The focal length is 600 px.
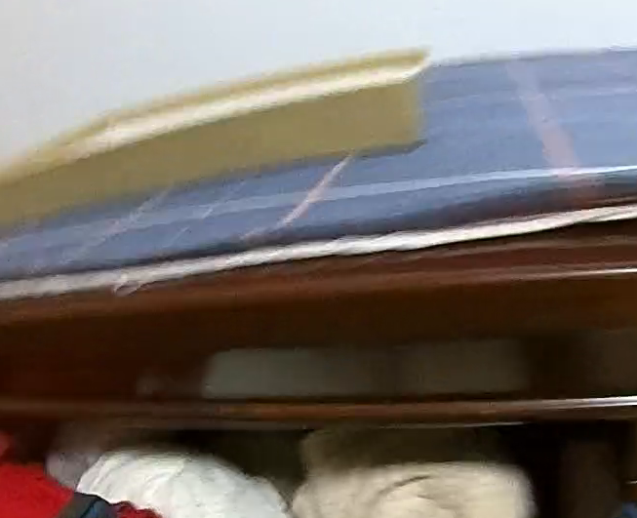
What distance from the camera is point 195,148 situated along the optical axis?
0.24 metres

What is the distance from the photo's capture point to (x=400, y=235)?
16.2 cm

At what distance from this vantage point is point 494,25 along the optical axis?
0.61 metres

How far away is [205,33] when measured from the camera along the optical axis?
2.329 feet

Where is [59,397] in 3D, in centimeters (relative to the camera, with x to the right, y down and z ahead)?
(-10.1, 5.1, 21.3)

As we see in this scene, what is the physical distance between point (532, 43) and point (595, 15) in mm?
80

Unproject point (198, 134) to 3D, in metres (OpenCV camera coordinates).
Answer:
(-0.048, -0.051, 0.235)

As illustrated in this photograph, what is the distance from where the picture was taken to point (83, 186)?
25.7cm

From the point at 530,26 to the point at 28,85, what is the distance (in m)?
0.69

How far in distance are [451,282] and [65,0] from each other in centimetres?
79.5

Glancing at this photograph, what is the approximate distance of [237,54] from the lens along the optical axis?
2.332 feet

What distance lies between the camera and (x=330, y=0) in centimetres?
65.0

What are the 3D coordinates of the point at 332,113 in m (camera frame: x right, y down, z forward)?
(0.005, -0.056, 0.226)

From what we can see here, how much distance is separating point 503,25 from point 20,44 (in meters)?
0.67

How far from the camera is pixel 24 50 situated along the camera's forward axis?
2.564 feet

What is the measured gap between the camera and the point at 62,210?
0.27 meters
